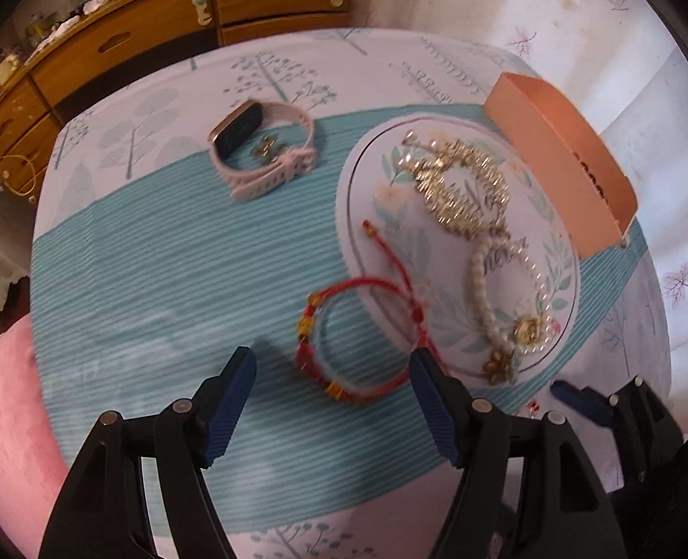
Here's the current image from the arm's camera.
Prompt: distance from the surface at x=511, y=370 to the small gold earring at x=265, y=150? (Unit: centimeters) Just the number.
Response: 19.8

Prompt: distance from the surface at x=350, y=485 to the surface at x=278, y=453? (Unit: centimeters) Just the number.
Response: 4.2

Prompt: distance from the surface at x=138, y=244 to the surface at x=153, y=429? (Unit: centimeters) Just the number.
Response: 11.6

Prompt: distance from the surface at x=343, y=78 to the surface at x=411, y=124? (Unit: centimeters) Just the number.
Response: 7.6

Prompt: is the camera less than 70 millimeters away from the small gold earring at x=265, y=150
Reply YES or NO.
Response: NO

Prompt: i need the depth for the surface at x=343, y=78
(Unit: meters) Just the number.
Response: 0.190

